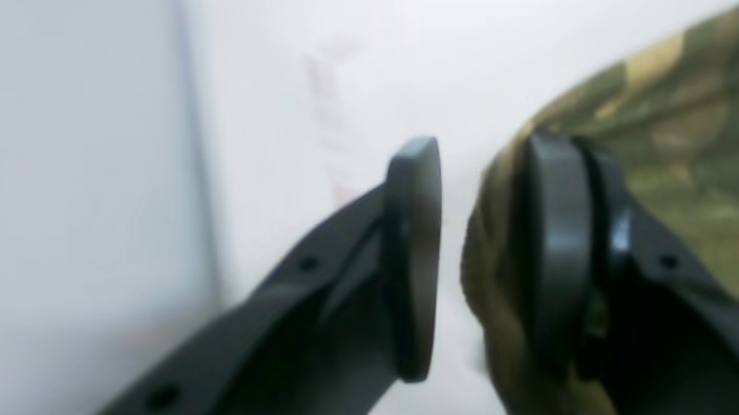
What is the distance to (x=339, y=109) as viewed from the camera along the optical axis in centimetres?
50.2

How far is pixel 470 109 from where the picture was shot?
0.398m

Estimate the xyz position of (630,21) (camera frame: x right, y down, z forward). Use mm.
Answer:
(154, -112, 316)

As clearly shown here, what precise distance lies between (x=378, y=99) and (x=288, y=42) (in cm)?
14.8

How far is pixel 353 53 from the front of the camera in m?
0.498

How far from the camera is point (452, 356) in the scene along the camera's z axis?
1.261 feet

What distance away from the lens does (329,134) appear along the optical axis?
0.509 metres

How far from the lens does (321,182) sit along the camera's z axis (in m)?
0.507

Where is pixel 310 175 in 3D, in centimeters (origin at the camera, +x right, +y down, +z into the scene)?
(-4.8, -2.8, 52.1)

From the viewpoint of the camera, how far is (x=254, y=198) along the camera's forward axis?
1.888ft

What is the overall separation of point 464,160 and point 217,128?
0.331 metres

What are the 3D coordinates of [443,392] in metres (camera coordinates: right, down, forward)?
(0.051, 0.126, 0.385)

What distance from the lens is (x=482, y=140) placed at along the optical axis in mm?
388

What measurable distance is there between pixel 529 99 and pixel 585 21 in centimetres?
6.0

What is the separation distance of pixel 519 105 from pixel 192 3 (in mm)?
485

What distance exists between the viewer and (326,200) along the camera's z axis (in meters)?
0.499
